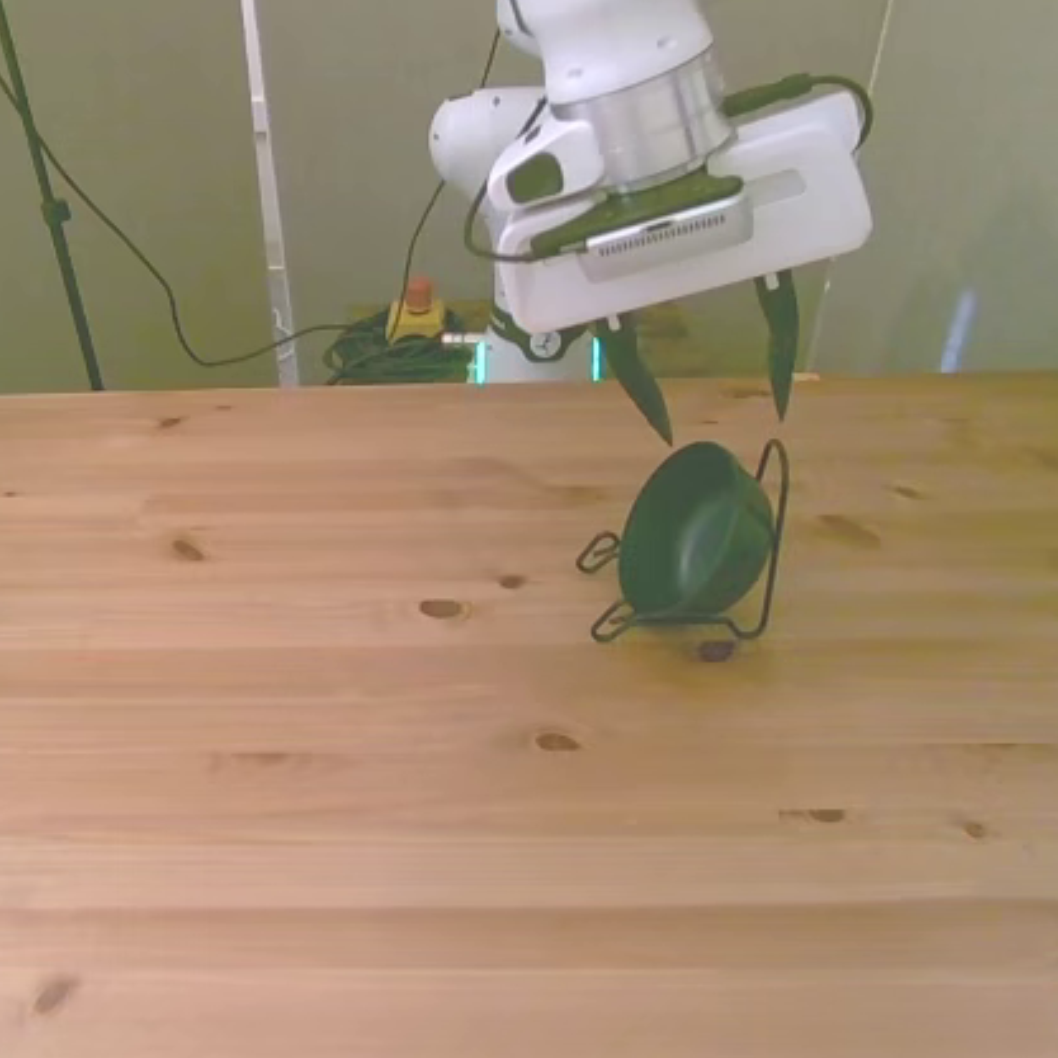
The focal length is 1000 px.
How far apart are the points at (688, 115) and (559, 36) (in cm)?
7.5
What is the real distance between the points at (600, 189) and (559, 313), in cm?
8.5
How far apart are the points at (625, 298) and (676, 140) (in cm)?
9.8
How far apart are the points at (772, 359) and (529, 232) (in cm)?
16.0
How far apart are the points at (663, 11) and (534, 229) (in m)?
0.124
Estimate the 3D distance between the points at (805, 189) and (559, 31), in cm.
15.2
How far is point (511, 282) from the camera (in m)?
0.572
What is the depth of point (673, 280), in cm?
55.5
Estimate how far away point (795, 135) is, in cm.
50.2
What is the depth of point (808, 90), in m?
0.500
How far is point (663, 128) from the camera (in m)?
0.491
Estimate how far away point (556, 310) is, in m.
0.580
